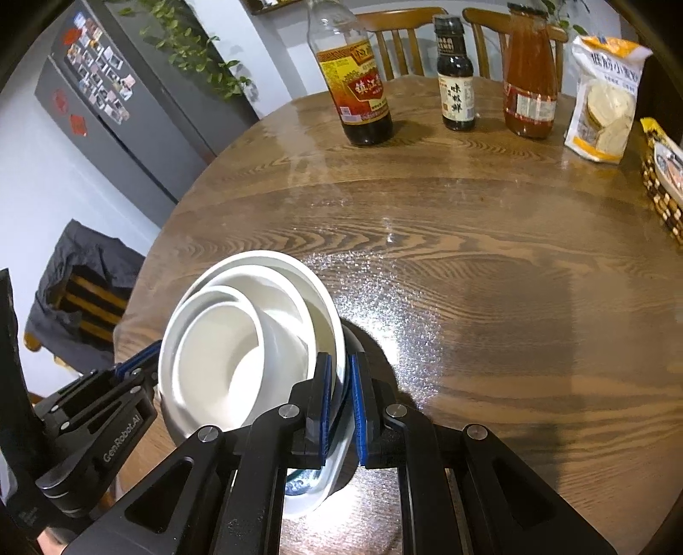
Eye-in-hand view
Operator: How far into the scene is the surface at (339,72), counting from the camera? Tell me briefly.
Robot: Close to 20.2 cm.
Operator: How far into the scene is the desk located at (491,278), counting from the camera? Tell me briefly.
Robot: Close to 18.0 cm.
Operator: How far into the scene is the surface at (411,385), counting from the camera? Tell me briefly.
Robot: Close to 16.6 cm.
Operator: How far into the scene is the surface at (477,96), counting from the camera? Tell me briefly.
Robot: Close to 29.9 cm.
Operator: How far into the scene is the surface at (195,261), counting from the camera? Tell me briefly.
Robot: Close to 30.1 cm.
Operator: How far into the scene is the surface at (465,345), counting from the camera? Tell me briefly.
Robot: Close to 16.6 cm.
Operator: The surface at (480,387) is how far from the camera? Tell me briefly.
Robot: Somewhere near 15.1 cm.
Operator: What's the depth of the surface at (368,287) in this frame? Tell me briefly.
Robot: Estimated at 21.0 cm.
